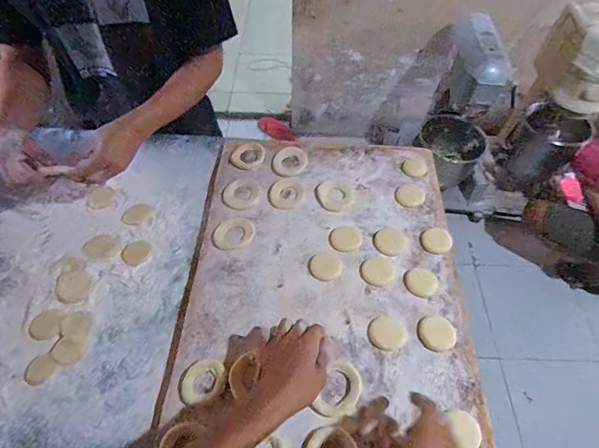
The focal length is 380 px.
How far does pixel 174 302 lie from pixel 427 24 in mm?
1710

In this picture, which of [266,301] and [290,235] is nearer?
[266,301]

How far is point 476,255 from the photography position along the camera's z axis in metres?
1.70

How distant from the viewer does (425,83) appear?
6.078ft

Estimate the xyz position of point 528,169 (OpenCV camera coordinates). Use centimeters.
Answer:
(102.3, -24.5, 168.6)

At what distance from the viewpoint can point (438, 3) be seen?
165.7cm

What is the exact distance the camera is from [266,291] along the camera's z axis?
58.3cm

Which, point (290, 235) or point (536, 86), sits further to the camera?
point (536, 86)

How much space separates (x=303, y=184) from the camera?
701 mm

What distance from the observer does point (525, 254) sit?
1699 mm

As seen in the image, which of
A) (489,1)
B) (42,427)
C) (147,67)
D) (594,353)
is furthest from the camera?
(489,1)

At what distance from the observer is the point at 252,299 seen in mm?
576

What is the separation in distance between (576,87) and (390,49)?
2.558 ft

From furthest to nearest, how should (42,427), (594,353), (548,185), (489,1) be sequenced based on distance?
1. (489,1)
2. (548,185)
3. (594,353)
4. (42,427)

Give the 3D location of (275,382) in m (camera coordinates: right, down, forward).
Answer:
(-0.027, 0.179, 0.426)

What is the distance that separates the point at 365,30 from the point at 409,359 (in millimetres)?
1624

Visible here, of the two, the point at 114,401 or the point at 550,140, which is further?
the point at 550,140

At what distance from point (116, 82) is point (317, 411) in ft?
2.27

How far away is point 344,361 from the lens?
1.705ft

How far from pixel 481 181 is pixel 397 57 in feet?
2.33

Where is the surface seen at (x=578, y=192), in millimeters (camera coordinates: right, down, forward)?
(1153, -131, 1560)

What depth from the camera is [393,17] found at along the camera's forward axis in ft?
5.56

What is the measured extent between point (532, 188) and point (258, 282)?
1.58m
